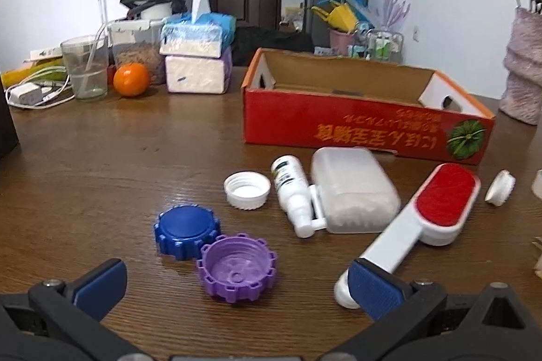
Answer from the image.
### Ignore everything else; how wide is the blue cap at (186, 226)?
About 5.2 cm.

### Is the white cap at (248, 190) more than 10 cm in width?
No

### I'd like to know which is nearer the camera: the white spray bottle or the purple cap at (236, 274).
Pretty sure it's the purple cap.

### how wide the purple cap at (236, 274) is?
5.3 cm or so.

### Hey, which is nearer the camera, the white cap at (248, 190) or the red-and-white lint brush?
Looks like the red-and-white lint brush.

